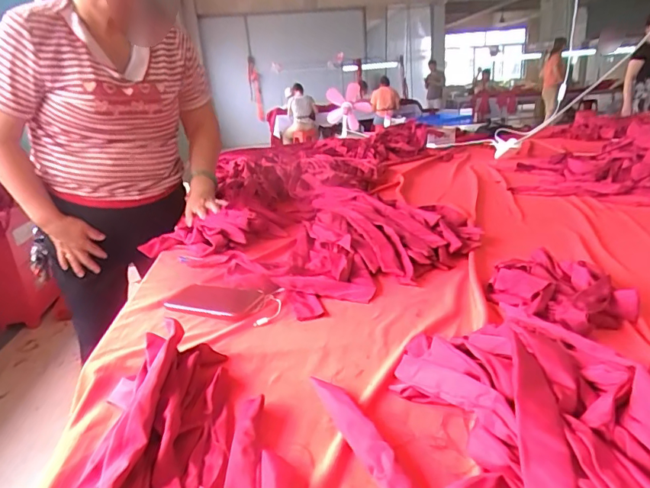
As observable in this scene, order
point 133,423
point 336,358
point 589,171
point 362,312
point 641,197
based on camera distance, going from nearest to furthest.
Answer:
1. point 133,423
2. point 336,358
3. point 362,312
4. point 641,197
5. point 589,171

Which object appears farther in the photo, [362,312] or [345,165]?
[345,165]

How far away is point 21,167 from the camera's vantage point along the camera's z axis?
3.771 feet

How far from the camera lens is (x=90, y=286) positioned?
141.8cm

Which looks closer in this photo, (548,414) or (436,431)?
(548,414)

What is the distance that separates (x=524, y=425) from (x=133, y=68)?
1142 millimetres

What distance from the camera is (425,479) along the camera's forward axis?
1.297ft

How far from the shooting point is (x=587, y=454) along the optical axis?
34.3 cm

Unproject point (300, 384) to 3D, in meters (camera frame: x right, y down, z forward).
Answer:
(-0.029, 0.163, 0.535)

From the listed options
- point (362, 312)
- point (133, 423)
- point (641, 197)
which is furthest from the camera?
point (641, 197)

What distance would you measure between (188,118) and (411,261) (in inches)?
33.73

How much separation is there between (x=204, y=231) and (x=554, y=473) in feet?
2.747

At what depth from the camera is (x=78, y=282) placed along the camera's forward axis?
140.6 centimetres

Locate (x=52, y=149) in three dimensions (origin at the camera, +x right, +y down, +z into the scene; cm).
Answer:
(-67.4, -23.5, 114.1)

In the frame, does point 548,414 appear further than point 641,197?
No

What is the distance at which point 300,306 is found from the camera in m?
0.726

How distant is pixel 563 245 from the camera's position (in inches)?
42.24

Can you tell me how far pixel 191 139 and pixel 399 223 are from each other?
2.329 ft

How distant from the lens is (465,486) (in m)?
0.356

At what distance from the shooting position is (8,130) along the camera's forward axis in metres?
1.111

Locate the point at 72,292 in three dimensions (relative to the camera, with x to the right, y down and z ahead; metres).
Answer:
(-0.773, 0.148, 1.410)

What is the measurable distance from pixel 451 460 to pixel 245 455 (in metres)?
0.187

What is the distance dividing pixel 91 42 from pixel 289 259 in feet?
2.322
